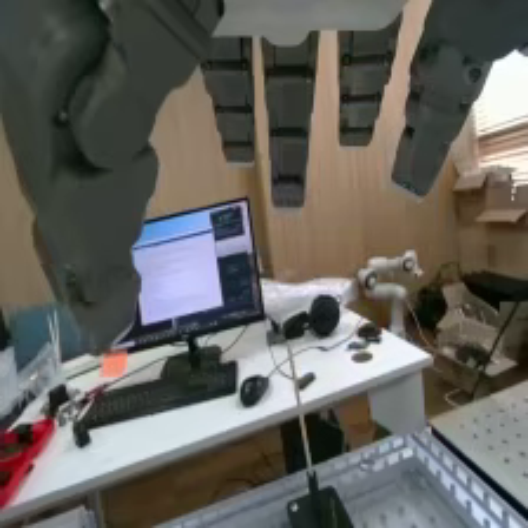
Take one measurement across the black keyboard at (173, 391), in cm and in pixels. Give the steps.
Real size: about 42.3 cm
Endpoints: (89, 412), (235, 377)
Apparent size = sqrt((235 - 89)^2 + (412 - 377)^2) = 150 px
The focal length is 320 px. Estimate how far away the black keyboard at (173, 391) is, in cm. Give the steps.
Distance = focal length * real size / apparent size = 320 * 42.3 / 150 = 90.2 cm
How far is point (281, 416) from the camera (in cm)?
76.4
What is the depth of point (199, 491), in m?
1.659
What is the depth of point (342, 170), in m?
2.691
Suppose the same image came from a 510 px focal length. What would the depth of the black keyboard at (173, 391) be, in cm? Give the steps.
Distance = focal length * real size / apparent size = 510 * 42.3 / 150 = 143.8 cm
